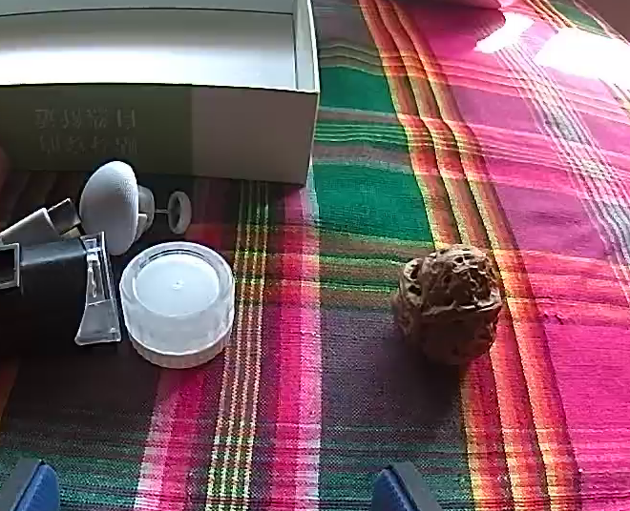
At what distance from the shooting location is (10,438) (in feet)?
0.383

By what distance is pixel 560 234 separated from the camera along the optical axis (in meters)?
0.197

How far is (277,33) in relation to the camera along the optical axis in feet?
0.893

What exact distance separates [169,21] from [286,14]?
0.060 metres

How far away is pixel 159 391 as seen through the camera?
0.132 metres

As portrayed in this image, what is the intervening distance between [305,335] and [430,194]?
77 millimetres

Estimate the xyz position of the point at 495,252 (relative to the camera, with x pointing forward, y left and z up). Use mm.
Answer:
(184, -59, 2)

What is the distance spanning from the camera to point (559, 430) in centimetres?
14.0

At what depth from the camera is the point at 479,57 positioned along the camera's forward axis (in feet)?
0.972

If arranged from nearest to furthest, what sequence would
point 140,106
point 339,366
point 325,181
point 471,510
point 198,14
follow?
point 471,510 → point 339,366 → point 140,106 → point 325,181 → point 198,14

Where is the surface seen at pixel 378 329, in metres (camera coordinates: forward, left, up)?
(0.155, -0.017, -0.019)

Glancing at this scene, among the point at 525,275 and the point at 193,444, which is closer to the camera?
the point at 193,444

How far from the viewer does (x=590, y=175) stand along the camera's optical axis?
22.8 centimetres

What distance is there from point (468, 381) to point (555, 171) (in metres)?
0.118

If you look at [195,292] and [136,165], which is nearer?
[195,292]

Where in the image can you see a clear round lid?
(179, 304)

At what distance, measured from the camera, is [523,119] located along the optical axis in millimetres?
254

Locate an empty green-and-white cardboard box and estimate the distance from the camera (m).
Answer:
(63, 132), 0.171 m

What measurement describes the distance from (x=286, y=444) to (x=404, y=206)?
0.094m

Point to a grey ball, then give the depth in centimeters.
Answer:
(115, 205), 14.6 centimeters
